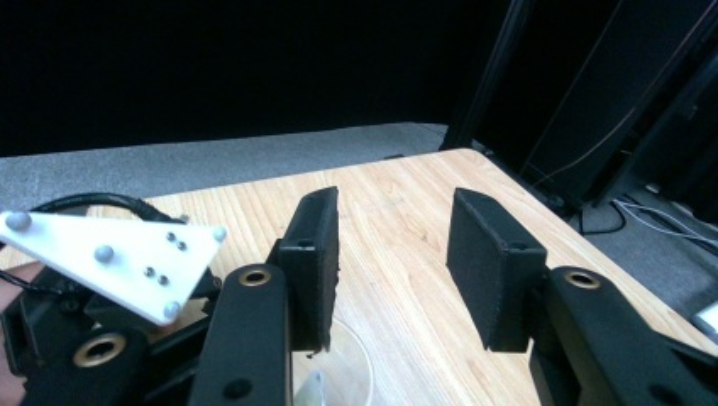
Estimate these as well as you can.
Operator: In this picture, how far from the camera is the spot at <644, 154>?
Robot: Somewhere near 129.5 cm.
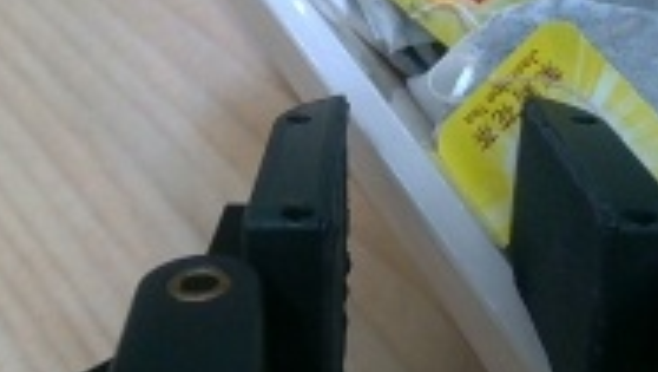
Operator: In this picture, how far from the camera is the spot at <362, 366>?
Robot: Somewhere near 15.3 cm.
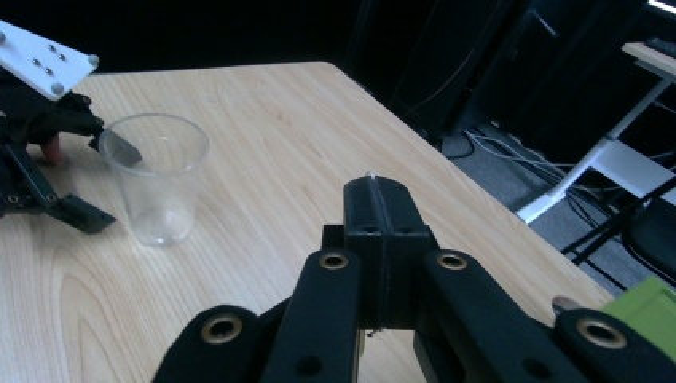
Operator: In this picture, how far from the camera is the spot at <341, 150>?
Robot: Somewhere near 47.0 cm.
